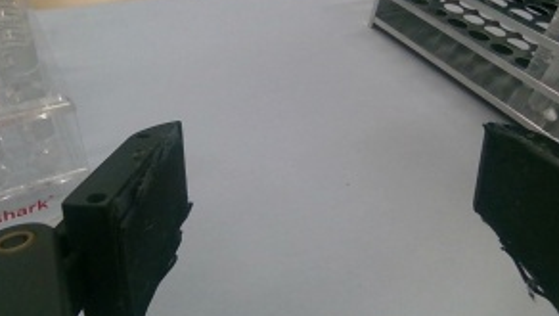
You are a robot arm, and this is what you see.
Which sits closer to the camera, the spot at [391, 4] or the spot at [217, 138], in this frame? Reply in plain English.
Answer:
Between the spot at [391, 4] and the spot at [217, 138], the one more in the foreground is the spot at [217, 138].
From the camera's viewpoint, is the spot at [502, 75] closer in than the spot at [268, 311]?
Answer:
No
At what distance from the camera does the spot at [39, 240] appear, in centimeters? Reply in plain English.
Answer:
In camera coordinates, the spot at [39, 240] has a depth of 6.8 cm.
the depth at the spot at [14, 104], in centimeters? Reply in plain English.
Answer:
The range from the camera to the spot at [14, 104] is 16.2 cm.
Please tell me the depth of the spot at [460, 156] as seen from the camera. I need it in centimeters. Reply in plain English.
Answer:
From the viewpoint of this photo, the spot at [460, 156] is 29.1 cm away.
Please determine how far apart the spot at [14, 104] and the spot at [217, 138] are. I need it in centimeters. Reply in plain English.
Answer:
Measured in 3D, the distance from the spot at [14, 104] to the spot at [217, 138] is 12.5 cm.
